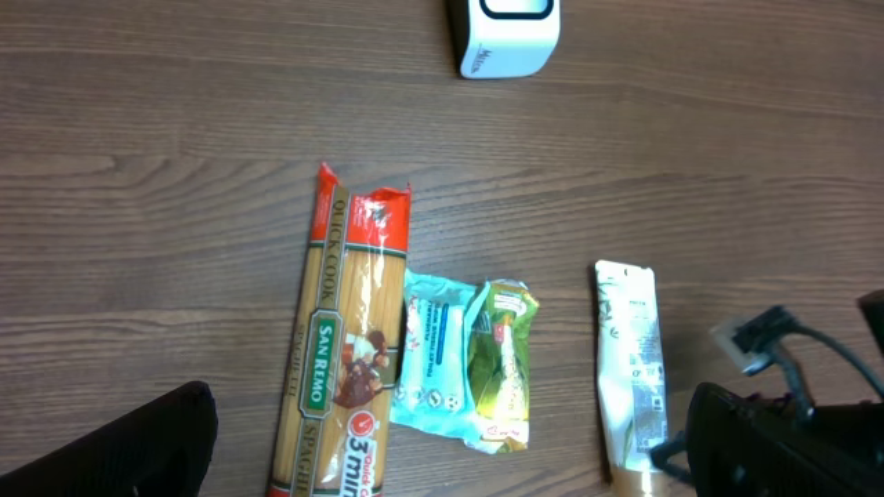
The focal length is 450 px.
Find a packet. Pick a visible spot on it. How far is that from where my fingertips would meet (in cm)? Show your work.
Where the fingertips would meet: pixel (439, 408), depth ≈ 9.5 cm
Packet: pixel (630, 351), depth ≈ 41.9 cm
Forward = object depth - fingertip depth = 41.9 - 9.5 = 32.4 cm
Right of the fingertips ≈ 17.6 cm
Down from the fingertips ≈ 6.2 cm
Straight-line distance = √(forward² + right² + down²) = √(32.4² + 17.6² + 6.2²) = 37.4 cm
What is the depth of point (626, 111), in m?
0.491
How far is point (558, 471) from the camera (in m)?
0.407
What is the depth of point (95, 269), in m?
0.338
